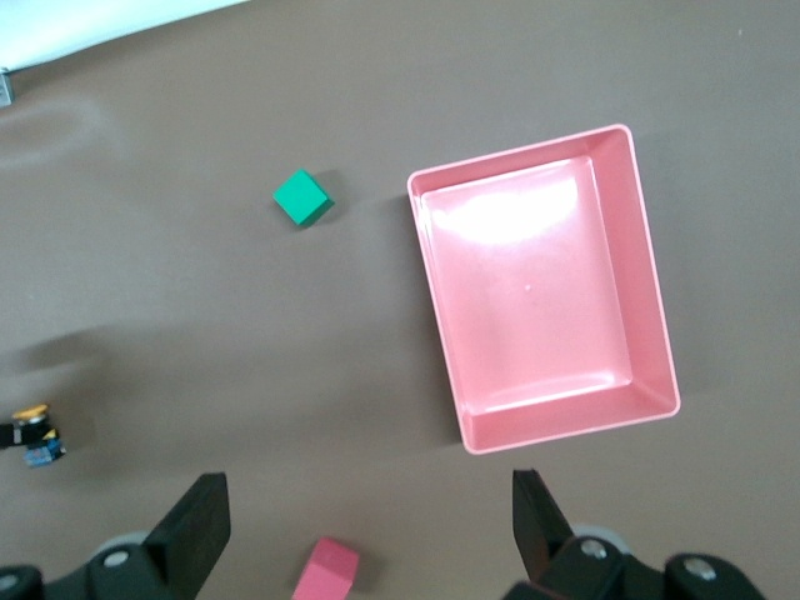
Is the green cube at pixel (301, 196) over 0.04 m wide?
yes
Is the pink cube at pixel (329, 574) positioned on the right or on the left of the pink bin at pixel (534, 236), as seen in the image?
left
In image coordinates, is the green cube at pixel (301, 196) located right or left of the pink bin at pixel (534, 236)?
left
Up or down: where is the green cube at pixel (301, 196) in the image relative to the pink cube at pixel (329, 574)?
up
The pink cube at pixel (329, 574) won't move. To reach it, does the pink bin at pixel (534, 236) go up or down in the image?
down
